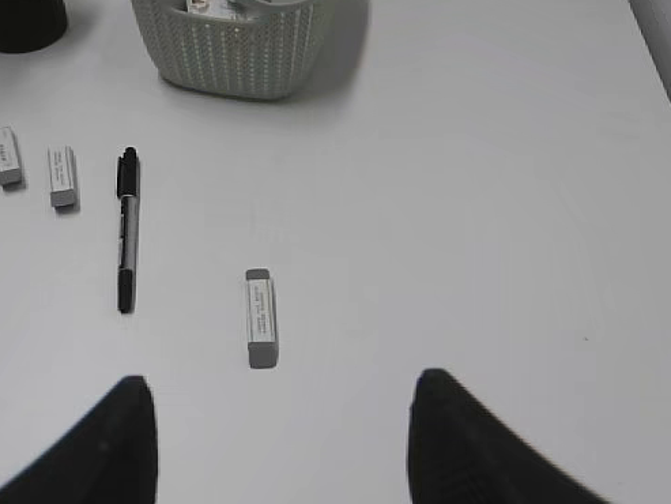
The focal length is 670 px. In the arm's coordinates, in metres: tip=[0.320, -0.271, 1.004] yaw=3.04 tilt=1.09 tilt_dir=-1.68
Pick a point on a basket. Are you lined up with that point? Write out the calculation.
Basket: at (244, 42)
Spot straight below the gripper: below the image
Offset right in the image ≈ -0.021 m
Offset up in the image ≈ 0.371 m
Image right, in the arm's axes = (cos(yaw), sin(yaw)) = (cos(3.04), sin(3.04)) = (-0.995, 0.101)
Image up, in the arm's axes = (-sin(yaw), cos(yaw)) = (-0.101, -0.995)
Move = offset right × image right + offset up × image up = -0.021 × (-0.995, 0.101) + 0.371 × (-0.101, -0.995) = (-0.017, -0.371) m
New position = tip + move = (0.320, -0.271) + (-0.017, -0.371) = (0.303, -0.642) m
Length of the move = √((-0.017)² + (-0.371)²) = 0.371 m
Lined up (within 0.02 m)? 0.371 ≥ 0.02, so no
